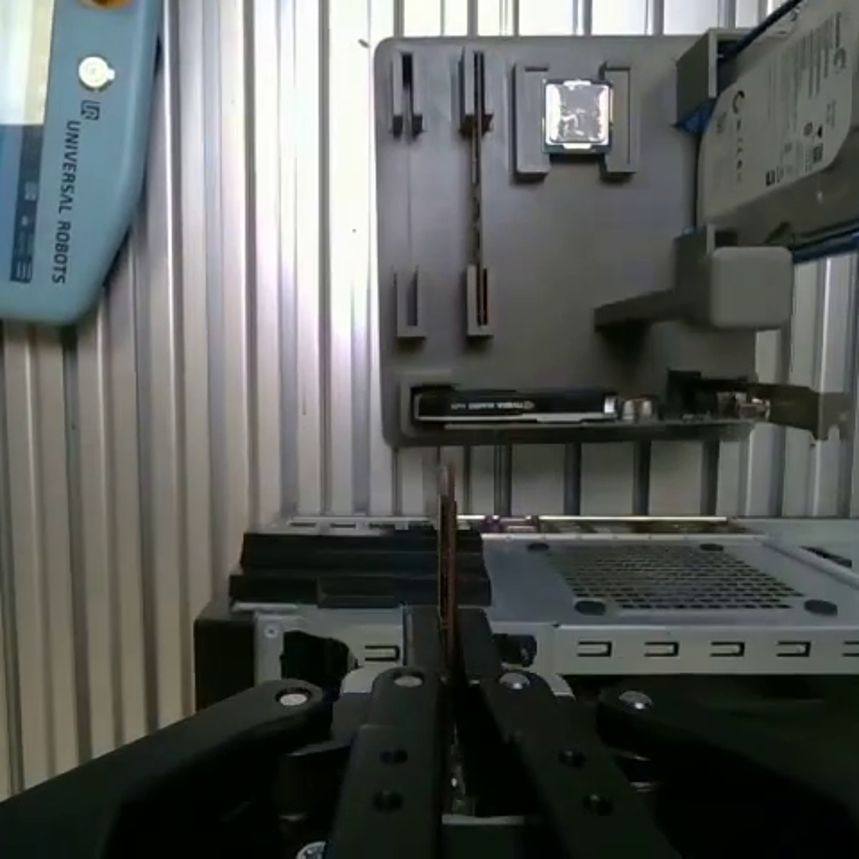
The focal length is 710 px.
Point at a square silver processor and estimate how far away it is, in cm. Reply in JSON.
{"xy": [578, 106], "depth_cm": 36.3}
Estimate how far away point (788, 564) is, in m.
0.297
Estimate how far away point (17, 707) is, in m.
0.403
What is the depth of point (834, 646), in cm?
23.2
